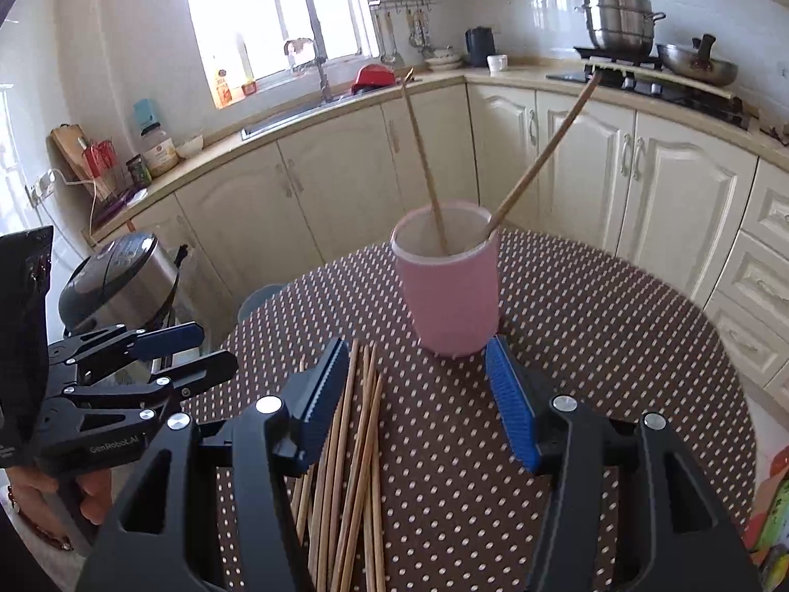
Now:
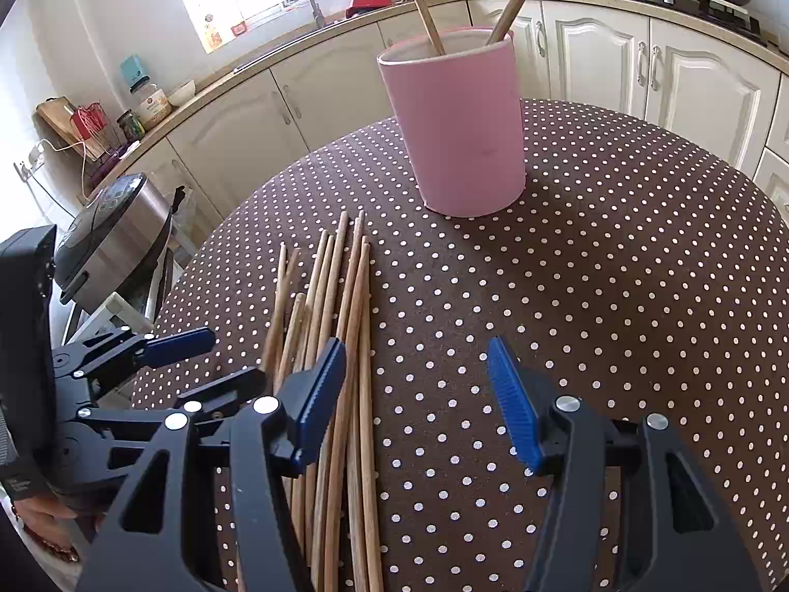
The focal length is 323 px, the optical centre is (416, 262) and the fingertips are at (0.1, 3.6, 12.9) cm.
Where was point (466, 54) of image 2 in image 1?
[461, 259]
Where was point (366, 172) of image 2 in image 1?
[371, 300]
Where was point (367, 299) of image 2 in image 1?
[378, 421]
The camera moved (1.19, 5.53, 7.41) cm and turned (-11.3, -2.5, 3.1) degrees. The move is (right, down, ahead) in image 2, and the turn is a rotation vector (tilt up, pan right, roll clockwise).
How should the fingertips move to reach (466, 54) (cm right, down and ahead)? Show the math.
Same point in image 1: (461, 259)
Lens distortion: too large to triangulate
Depth by eye ≈ 12.9 cm
Right of the camera ≈ 2.4 cm
Down from the camera ≈ -9.9 cm
From the fingertips = (right, down, depth) - fingertips = (2.4, -9.9, 12.9) - (0.1, 3.6, 12.9) = (2.3, -13.5, 0.0) cm
Is that point where the fingertips would close? no
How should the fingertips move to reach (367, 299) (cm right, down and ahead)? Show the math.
Same point in image 1: (378, 421)
Lens distortion: too large to triangulate
Depth by eye ≈ 18.6 cm
Right of the camera = (x - centre x) * depth / focal length = (367 - 416) * 18.6 / 323 = -2.8 cm
Down from the camera = (y - centre y) * depth / focal length = (299 - 262) * 18.6 / 323 = 2.1 cm
From the fingertips = (right, down, depth) - fingertips = (-2.8, 2.1, 18.6) - (0.1, 3.6, 12.9) = (-2.9, -1.5, 5.7) cm
Is that point where the fingertips would close? no
